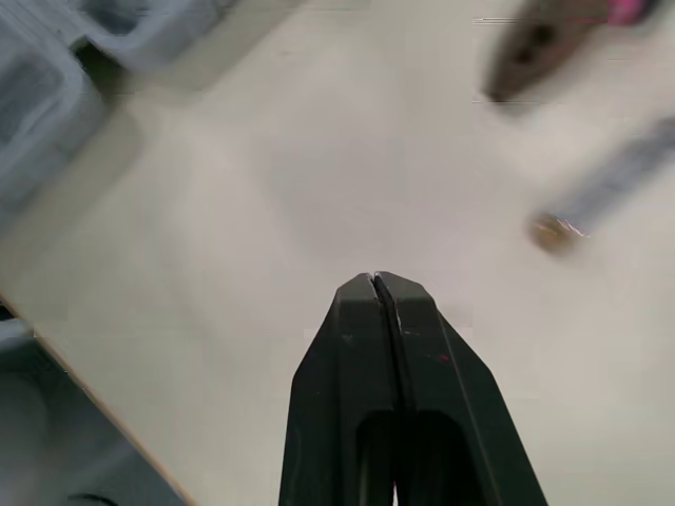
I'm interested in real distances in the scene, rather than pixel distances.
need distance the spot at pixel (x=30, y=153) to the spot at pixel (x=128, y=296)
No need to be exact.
57 mm
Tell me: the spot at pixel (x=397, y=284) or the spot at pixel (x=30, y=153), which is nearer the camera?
the spot at pixel (x=397, y=284)
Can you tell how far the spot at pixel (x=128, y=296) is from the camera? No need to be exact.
146 mm
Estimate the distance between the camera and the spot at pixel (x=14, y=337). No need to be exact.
143 mm
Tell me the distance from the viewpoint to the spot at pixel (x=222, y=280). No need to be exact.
146 mm
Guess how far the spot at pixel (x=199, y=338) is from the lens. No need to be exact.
143 mm
